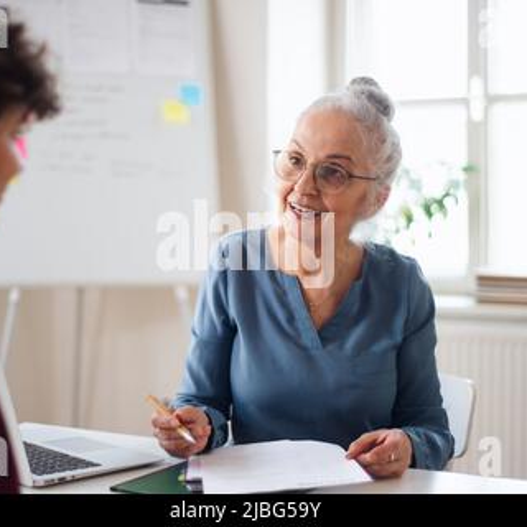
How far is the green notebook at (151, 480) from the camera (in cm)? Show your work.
Opposite edges: (109, 488), (183, 478)
True size ≈ 10.7 cm
Apparent size = sqrt((183 - 109)^2 + (488 - 478)^2) = 75 px
Focal length ≈ 850 px
Depth = focal length * true size / apparent size = 850 * 10.7 / 75 = 121.3 cm
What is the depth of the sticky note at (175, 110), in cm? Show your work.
Opposite edges: (161, 111), (189, 111)
True size ≈ 9.4 cm
Apparent size = 189 - 161 = 28 px
Depth = focal length * true size / apparent size = 850 * 9.4 / 28 = 285.4 cm
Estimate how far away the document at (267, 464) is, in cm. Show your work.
Opposite edges: (185, 479), (360, 465)
True size ≈ 25.4 cm
Apparent size = sqrt((360 - 185)^2 + (479 - 465)^2) = 176 px
Depth = focal length * true size / apparent size = 850 * 25.4 / 176 = 122.7 cm
